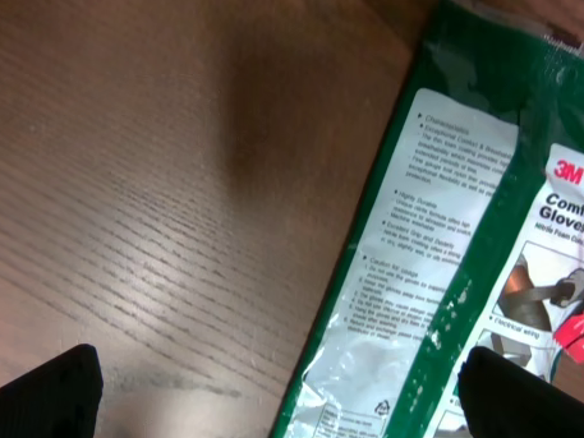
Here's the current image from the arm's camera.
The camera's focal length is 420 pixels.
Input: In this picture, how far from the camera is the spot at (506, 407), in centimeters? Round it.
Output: 8 cm
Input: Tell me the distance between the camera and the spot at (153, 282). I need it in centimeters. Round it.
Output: 20 cm
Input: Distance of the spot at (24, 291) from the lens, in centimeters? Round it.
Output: 20 cm
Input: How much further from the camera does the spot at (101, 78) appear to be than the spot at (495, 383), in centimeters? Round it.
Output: 10 cm
